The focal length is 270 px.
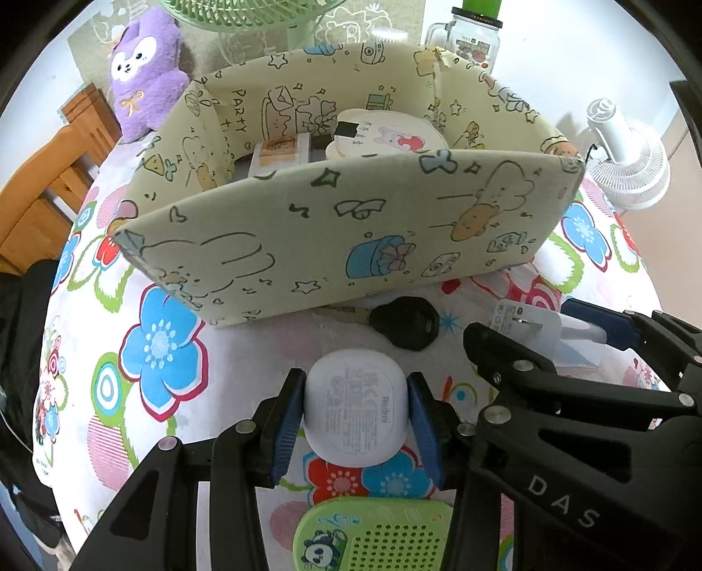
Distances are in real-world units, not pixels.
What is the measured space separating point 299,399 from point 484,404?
0.103 m

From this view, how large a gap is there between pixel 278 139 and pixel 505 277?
0.633 ft

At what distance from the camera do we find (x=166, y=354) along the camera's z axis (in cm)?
14.2

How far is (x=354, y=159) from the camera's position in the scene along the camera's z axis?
0.064 m

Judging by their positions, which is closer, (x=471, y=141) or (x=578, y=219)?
(x=471, y=141)

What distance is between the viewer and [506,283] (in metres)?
0.162

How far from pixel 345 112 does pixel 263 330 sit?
155 mm

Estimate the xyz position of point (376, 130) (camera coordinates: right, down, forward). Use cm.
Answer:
(1.4, -11.3, 14.6)

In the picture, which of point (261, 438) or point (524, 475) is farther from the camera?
point (261, 438)

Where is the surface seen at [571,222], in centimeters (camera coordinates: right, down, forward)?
(21.0, -8.2, 18.7)

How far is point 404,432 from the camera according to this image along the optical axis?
0.101m

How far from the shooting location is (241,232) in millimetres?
75

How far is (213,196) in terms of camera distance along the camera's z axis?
62 mm

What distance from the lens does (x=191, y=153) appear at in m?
0.109

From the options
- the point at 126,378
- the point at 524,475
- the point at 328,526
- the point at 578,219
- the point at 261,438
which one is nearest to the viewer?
the point at 524,475

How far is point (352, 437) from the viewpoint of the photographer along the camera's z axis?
0.097 m

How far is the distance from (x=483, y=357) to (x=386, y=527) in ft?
0.333

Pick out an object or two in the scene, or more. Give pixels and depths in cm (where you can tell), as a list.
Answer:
- yellow fabric storage box (333, 237): 8.9 cm
- long white box (274, 156): 16.2 cm
- black key (404, 323): 14.7 cm
- purple plush (140, 70)
